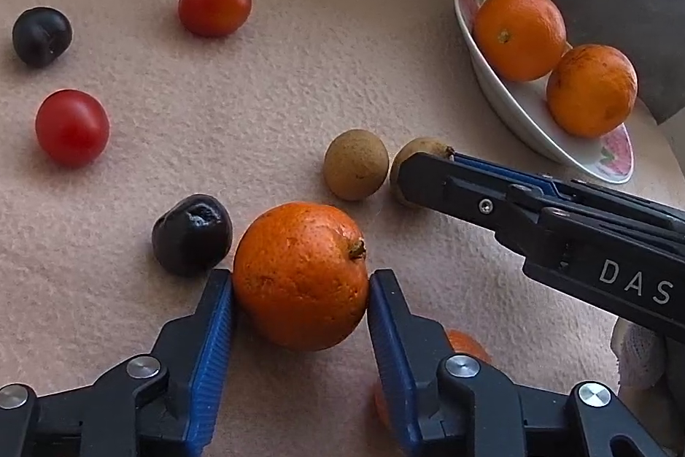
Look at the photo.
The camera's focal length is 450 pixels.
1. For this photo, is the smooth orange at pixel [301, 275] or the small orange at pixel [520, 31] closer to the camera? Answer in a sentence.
In the depth comparison of the smooth orange at pixel [301, 275] and the small orange at pixel [520, 31], the closer one is the smooth orange.
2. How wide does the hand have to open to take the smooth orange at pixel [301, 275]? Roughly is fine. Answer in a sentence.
Measured across, the smooth orange at pixel [301, 275] comes to 0.03 m.
